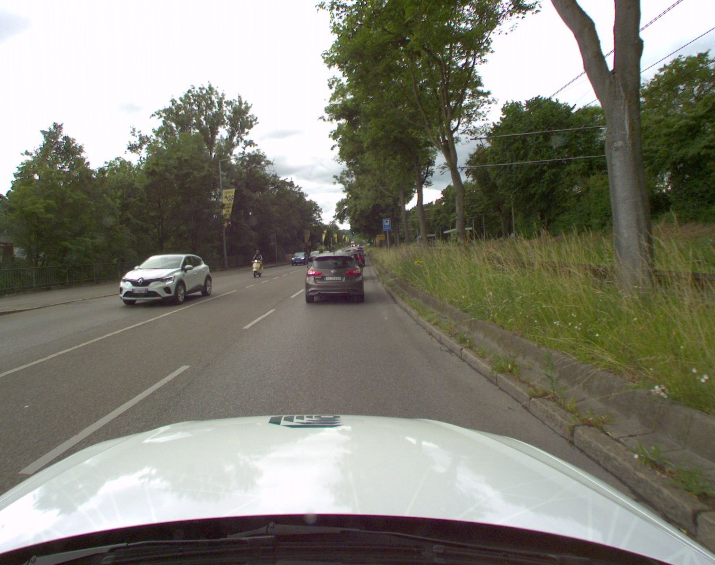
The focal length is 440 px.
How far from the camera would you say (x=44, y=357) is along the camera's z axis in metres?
6.04

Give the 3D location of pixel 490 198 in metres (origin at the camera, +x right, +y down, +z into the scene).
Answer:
(15.22, -9.80, 52.93)

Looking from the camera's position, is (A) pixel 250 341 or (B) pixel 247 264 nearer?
(A) pixel 250 341

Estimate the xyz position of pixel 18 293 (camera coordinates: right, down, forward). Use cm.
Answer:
(-1541, 54, 1798)

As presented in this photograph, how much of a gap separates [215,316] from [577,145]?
117 ft

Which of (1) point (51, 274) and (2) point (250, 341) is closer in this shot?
(2) point (250, 341)

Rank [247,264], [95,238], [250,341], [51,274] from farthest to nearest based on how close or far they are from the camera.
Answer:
[247,264] → [95,238] → [51,274] → [250,341]

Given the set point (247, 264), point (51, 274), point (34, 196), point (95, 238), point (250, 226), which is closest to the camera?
point (51, 274)

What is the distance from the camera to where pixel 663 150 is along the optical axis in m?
24.5

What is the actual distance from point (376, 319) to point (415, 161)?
1421 cm

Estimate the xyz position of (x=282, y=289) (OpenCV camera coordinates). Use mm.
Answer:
(-3174, 258, 17682)

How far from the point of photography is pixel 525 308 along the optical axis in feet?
20.2

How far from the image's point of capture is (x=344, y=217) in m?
61.1

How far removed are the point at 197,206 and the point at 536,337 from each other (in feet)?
117

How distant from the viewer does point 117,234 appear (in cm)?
2701

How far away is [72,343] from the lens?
7.06 metres

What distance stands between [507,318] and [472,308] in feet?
4.73

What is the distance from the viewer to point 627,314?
4.23 metres

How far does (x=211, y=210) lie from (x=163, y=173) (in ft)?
15.8

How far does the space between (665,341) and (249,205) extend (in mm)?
46801

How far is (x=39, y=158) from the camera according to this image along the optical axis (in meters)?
23.8

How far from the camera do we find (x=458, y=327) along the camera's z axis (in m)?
7.65
